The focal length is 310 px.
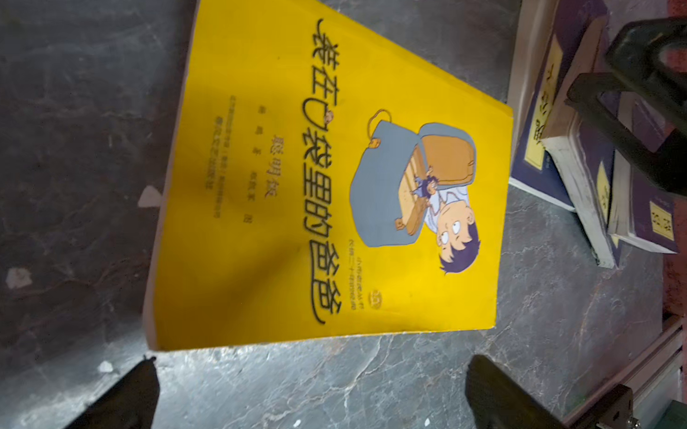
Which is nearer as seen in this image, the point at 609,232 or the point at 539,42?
the point at 539,42

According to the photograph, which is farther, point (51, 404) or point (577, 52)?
point (577, 52)

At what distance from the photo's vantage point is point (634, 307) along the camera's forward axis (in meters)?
0.415

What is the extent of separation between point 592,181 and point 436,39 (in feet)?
0.585

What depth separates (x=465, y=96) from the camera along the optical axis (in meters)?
0.202

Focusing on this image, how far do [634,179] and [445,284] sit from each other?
0.259 meters

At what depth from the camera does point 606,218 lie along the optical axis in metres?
0.317

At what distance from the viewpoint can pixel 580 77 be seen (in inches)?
8.37

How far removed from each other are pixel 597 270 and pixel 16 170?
1.509ft

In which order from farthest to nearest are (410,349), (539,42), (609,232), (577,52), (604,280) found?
1. (604,280)
2. (609,232)
3. (577,52)
4. (539,42)
5. (410,349)

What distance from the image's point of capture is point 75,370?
4.33 inches

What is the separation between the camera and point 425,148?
7.22 inches

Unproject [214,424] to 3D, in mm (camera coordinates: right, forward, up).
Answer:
(-59, 141, -89)

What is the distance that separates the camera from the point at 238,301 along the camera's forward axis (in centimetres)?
12.0

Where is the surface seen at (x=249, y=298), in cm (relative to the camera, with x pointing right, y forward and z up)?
(-3.8, 12.3, -3.1)

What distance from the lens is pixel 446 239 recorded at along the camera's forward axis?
0.197 meters

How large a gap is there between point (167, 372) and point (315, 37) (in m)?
0.152

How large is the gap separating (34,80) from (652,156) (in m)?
0.315

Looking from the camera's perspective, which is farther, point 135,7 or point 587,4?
point 587,4

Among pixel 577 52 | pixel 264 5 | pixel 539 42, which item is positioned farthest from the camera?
pixel 577 52

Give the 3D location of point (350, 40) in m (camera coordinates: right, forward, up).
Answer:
(0.003, 0.152, 0.081)

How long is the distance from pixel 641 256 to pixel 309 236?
46.9 cm

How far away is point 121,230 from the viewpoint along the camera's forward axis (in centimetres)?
11.5
